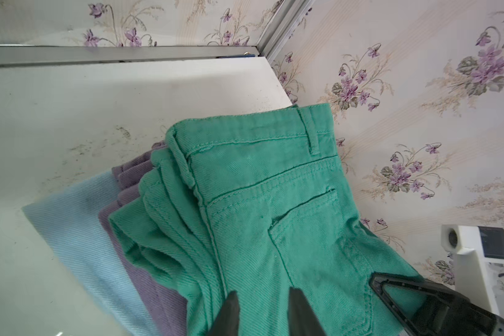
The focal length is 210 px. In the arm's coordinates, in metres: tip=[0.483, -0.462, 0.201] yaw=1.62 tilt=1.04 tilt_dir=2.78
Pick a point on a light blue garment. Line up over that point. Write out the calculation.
Light blue garment: pixel (62, 216)
Where the gripper would land: (215, 294)
Offset right in the image: about -0.106 m
Offset up in the image: about 0.051 m
Image right, in the arm's axes = (cos(yaw), sin(yaw)) = (cos(1.62), sin(1.62)) = (-0.049, 0.999)
Image up, in the arm's axes = (-sin(yaw), cos(yaw)) = (-0.999, -0.049)
Move = offset right * image right + offset up * image up = -0.106 * (-0.049, 0.999) + 0.051 * (-0.999, -0.049) = (-0.046, -0.108) m
Goal = tip + move = (0.483, -0.462) + (-0.046, -0.108) = (0.437, -0.570) m
Distance to move = sqrt((-0.046)^2 + (-0.108)^2) = 0.117 m
Already lined up (within 0.02 m)? 0.117 >= 0.02, so no
